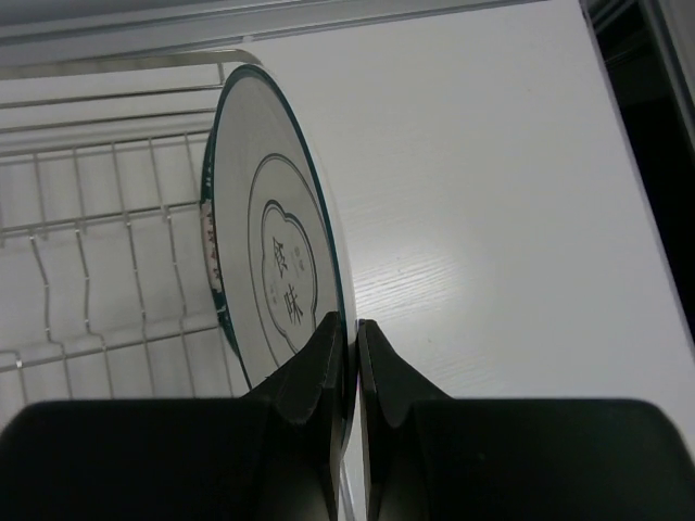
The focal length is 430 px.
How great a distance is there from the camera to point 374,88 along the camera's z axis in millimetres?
436

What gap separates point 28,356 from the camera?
1.138 feet

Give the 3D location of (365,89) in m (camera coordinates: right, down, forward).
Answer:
(0.010, -0.180, 0.434)

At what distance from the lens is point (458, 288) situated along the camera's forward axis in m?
0.43

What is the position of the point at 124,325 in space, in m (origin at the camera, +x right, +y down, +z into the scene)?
(-0.199, 0.051, 0.364)

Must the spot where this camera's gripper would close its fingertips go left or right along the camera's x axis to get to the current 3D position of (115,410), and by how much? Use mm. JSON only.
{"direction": "left", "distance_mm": 16}

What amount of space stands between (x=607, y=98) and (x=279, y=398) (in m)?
0.57

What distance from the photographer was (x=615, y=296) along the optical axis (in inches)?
18.43

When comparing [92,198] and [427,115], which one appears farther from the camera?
[427,115]

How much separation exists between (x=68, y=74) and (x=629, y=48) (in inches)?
29.26

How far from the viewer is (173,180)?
1.266 ft

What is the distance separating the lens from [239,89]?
185 mm

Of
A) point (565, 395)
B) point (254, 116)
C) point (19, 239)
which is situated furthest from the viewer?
point (565, 395)

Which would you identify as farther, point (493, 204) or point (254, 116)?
point (493, 204)

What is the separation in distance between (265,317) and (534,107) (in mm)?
405

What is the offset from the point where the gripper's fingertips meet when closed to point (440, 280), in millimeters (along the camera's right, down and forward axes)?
(88, -7, 279)

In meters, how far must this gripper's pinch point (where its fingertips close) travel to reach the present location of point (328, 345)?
0.04

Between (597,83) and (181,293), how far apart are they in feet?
1.68

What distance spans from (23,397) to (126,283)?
118 millimetres

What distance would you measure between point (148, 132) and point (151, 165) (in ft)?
0.10

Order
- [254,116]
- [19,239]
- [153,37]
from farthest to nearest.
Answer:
[153,37] > [19,239] > [254,116]

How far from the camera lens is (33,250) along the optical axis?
0.36m

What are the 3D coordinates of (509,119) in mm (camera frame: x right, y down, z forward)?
(169, -160, 465)

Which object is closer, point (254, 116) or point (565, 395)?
point (254, 116)

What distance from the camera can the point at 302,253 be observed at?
0.582ft

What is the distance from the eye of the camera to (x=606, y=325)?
1.515 feet

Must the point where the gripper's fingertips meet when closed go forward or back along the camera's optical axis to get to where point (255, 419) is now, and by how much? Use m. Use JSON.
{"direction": "back", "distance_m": 0.110}
